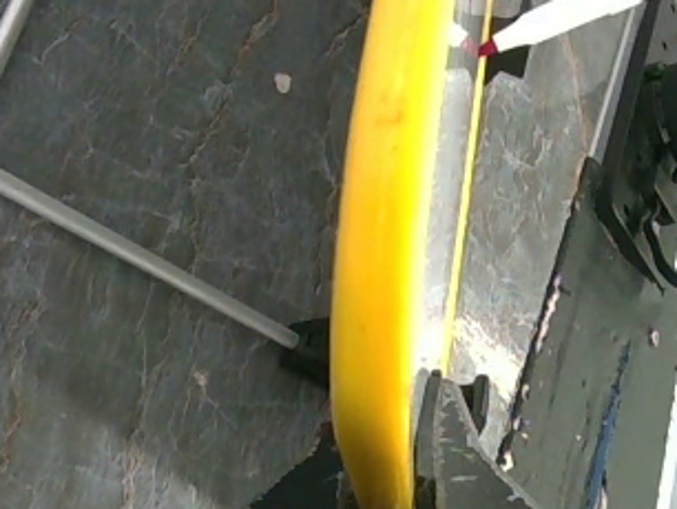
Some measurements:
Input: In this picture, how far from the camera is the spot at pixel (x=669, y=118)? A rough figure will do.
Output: 45 cm.
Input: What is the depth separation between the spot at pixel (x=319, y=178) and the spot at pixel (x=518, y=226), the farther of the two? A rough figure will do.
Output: 8 cm.
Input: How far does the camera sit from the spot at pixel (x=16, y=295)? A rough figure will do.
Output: 20 cm.
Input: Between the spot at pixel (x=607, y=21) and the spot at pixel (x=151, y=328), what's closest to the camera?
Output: The spot at pixel (x=151, y=328).
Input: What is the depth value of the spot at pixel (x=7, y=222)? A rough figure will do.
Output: 20 cm.
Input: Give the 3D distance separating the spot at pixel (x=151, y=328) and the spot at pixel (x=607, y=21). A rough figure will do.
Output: 35 cm.
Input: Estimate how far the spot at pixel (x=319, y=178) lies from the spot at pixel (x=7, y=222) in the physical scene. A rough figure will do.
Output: 10 cm.
